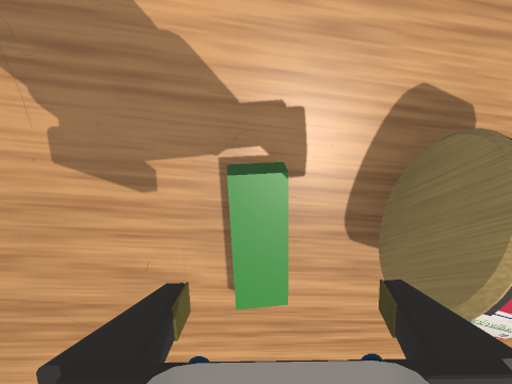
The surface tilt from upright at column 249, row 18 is 90 deg.
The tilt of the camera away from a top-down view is 23 deg.
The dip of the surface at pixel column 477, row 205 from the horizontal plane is 90 deg.
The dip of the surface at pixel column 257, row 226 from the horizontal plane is 0 deg.
